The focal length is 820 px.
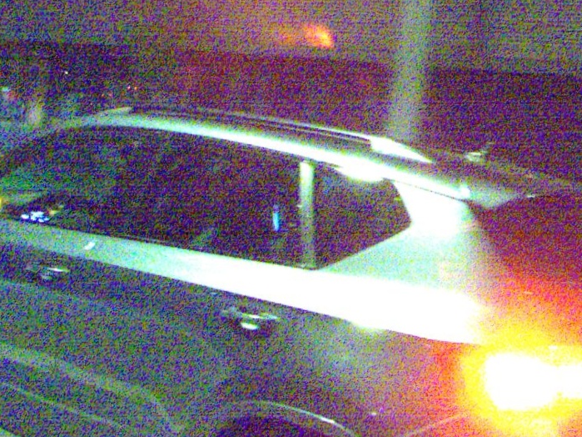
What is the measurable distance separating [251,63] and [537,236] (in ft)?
55.1

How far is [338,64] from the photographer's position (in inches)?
668

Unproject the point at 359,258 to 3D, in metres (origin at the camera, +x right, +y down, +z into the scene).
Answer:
(0.31, 0.17, 3.68)

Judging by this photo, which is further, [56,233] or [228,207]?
[56,233]

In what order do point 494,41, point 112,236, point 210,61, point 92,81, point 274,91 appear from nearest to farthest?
point 112,236
point 494,41
point 274,91
point 210,61
point 92,81

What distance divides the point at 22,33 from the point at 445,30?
1277cm

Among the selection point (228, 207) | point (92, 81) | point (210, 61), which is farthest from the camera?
point (92, 81)

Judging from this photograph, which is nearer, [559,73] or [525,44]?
[525,44]

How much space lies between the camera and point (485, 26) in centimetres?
1288

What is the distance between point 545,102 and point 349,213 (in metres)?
12.3

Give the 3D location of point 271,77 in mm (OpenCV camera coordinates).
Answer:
(-440, -3110, 18758)

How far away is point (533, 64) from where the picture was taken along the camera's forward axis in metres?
12.9

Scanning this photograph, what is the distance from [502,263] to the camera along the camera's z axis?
7.35 feet

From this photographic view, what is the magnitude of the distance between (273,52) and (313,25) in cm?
236

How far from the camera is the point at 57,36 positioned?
69.1 ft

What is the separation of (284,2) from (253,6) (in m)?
0.75

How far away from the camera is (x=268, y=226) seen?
10.5 ft

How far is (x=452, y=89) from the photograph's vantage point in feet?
50.3

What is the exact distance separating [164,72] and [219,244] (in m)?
12.1

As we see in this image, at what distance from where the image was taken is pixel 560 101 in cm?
1416

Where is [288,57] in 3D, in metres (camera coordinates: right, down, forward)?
(-0.03, -3.38, 17.87)

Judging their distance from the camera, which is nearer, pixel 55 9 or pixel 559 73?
pixel 559 73

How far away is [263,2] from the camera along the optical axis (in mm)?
15966
